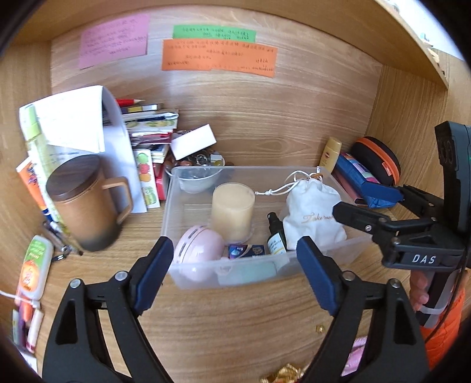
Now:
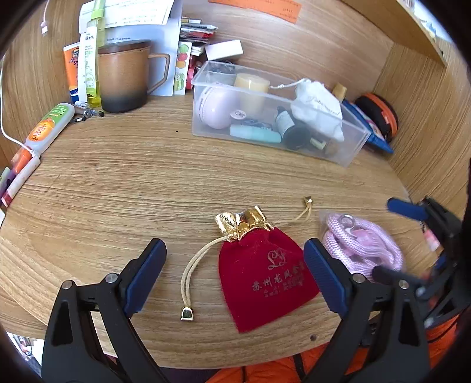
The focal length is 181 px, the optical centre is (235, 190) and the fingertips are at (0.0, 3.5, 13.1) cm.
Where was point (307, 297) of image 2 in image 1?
out of view
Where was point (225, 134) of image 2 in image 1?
[214, 285]
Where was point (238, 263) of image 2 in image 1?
out of view
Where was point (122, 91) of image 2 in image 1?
[90, 235]
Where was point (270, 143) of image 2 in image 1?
[264, 279]
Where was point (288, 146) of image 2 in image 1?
[284, 276]
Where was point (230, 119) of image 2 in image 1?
[216, 273]
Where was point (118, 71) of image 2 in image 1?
[78, 218]
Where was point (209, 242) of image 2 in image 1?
out of view
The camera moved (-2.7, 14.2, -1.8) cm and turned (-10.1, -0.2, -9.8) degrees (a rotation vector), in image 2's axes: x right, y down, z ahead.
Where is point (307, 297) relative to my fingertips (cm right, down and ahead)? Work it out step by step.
Match in image 1: out of view, so can't triangulate
Depth by eye: about 11.1 cm
Right of the camera: about 5.4 cm
Down from the camera: about 7.9 cm
From the fingertips = (right, down, depth) - fingertips = (5.4, 7.9, 11.1) - (0.0, 3.5, 13.1) = (5.4, 4.4, -2.0) cm
Would closing now pinch that exact spot? no
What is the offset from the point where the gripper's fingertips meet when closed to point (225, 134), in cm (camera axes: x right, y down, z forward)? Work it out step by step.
Match in image 1: (214, 285)
Lens distortion: too large to triangulate
Depth by eye: about 22.4 cm
Right of the camera: about -1.3 cm
Down from the camera: about -7.2 cm
From the fingertips = (right, down, depth) - fingertips = (-1.3, -7.2, 22.4) - (0.0, 3.5, 13.1) = (-1.3, -10.7, 9.3) cm
Would closing now pinch that exact spot? no
